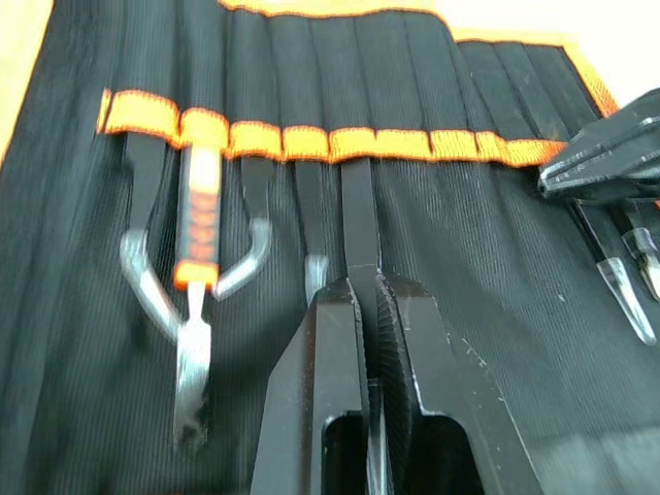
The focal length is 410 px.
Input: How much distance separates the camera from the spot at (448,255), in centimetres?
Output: 11.6 cm
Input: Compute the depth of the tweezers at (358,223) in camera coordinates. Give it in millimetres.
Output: 116 mm
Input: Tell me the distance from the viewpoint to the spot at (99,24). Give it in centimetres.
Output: 12.7 cm
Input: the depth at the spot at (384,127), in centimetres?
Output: 13.5 cm
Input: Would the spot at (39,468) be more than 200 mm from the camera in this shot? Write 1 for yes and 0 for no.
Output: 0
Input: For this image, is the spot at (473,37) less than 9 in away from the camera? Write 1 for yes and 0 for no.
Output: 1
